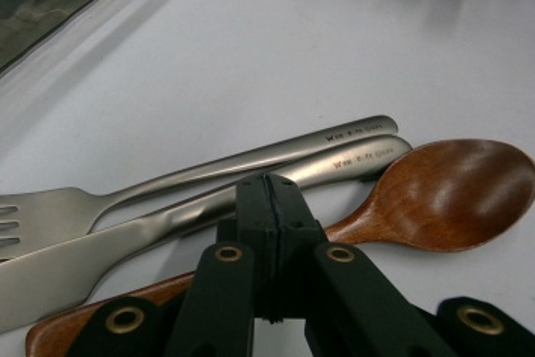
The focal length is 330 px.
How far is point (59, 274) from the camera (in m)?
0.103
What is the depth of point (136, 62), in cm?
15.5
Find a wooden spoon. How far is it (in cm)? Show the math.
Position in the image: (454, 193)
Opposite edges: (432, 143), (432, 249)
Apparent span = 249 - 143 = 106 px
Physical span: about 4.2 cm
Depth = focal length * physical span / apparent span = 330 * 4.2 / 106 = 13.1 cm
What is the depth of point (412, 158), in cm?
12.7
